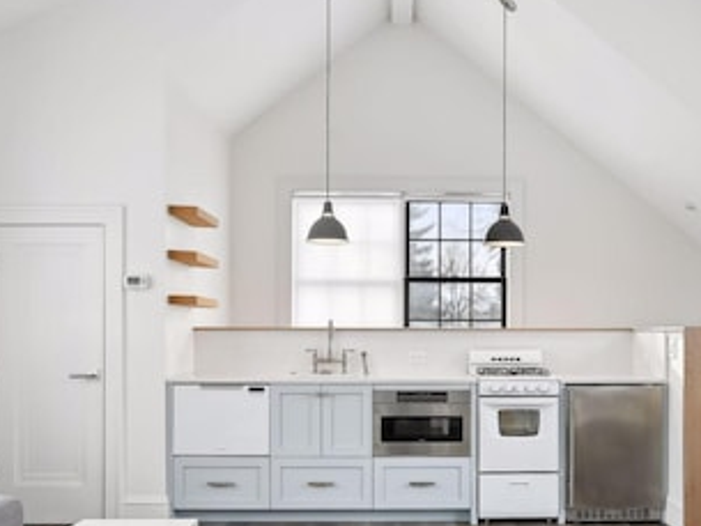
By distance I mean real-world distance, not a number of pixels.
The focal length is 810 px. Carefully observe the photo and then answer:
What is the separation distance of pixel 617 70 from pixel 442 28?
5.68 ft

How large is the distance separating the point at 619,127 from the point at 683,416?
6.61 feet

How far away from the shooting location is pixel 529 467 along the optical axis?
196 inches

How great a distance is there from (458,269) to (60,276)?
2900 mm

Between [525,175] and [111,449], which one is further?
[525,175]

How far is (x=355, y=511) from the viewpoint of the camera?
5.05 m

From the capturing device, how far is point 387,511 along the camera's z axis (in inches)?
198

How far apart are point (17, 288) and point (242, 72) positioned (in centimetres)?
202

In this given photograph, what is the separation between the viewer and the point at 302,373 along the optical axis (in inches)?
236

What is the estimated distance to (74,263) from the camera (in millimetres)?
5048

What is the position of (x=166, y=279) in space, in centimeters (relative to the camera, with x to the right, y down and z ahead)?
(-111, 11, 507)

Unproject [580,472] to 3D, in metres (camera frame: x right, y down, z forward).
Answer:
(1.45, 1.32, 4.92)

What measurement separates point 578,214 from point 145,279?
10.8ft

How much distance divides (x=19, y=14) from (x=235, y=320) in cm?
248

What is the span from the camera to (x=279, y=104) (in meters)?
6.49

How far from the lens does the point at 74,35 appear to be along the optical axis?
5.16m

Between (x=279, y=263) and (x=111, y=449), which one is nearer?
(x=111, y=449)

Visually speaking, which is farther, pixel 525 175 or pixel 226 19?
pixel 525 175

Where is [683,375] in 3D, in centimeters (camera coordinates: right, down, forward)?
(199, 67, 467)

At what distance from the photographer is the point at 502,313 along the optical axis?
6274 mm

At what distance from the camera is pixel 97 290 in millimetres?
5016
